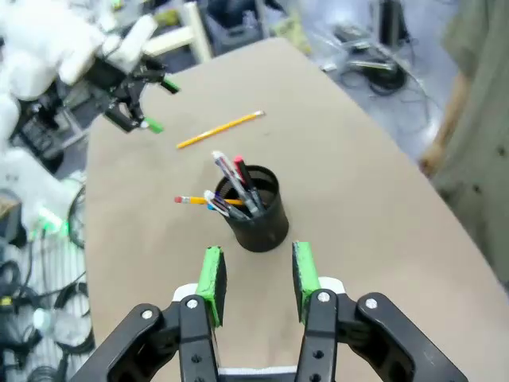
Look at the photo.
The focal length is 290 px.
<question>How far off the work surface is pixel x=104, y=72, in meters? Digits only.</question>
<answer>0.22</answer>
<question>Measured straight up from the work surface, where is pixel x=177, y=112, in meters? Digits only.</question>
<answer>0.00</answer>
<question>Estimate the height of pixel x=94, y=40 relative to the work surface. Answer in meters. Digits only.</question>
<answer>0.28</answer>
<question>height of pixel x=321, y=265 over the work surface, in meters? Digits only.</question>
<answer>0.00</answer>
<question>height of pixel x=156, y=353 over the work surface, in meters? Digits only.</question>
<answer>0.27</answer>
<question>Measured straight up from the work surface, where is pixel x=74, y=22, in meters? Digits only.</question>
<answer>0.31</answer>
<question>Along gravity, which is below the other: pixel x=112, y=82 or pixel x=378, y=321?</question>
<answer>pixel x=112, y=82</answer>
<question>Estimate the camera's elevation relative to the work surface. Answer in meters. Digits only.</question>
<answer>0.37</answer>
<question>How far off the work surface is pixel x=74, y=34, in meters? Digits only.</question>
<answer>0.30</answer>
